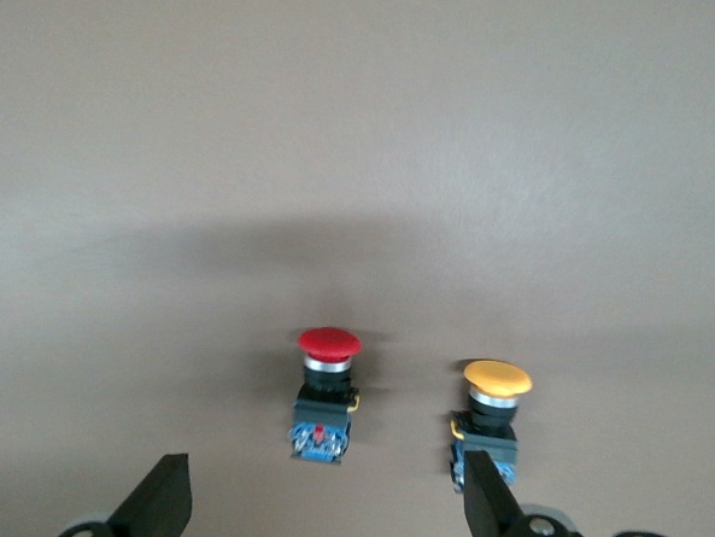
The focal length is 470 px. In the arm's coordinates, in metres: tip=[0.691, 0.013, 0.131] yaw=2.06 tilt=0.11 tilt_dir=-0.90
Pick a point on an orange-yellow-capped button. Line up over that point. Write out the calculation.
Orange-yellow-capped button: pixel (500, 379)
Going straight down, the gripper lands at: (361, 352)
Gap right in the image: about 0.084 m
Gap up in the image: about -0.008 m
Image right, in the arm's axes = (cos(yaw), sin(yaw)) = (cos(2.06), sin(2.06)) = (-0.470, 0.883)
Image up, in the arm's axes = (-sin(yaw), cos(yaw)) = (-0.883, -0.470)
Move = gap right * image right + gap up * image up = 0.084 * (-0.470, 0.883) + (-0.008) * (-0.883, -0.470) = (-0.032, 0.078) m
Goal = tip + move = (0.691, 0.013) + (-0.032, 0.078) = (0.659, 0.091) m
Distance to move = sqrt((-0.032)^2 + 0.078^2) = 0.084 m
Lined up to begin with (within 0.02 m)? 0.084 >= 0.02, so no
